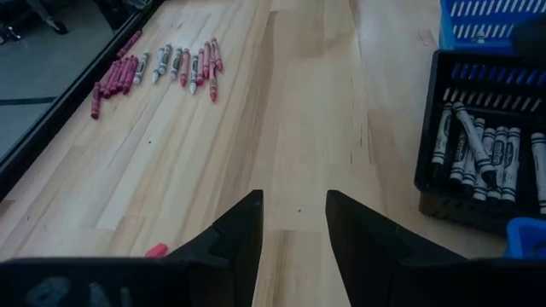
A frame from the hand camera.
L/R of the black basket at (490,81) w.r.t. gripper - Right.
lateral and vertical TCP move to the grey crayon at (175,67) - 15.5 cm left, 3.9 cm up.
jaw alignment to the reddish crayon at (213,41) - 10.8 cm left, 7.7 cm up.
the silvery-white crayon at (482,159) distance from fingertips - 18.3 cm.
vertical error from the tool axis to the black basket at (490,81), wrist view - 3.5 cm up.
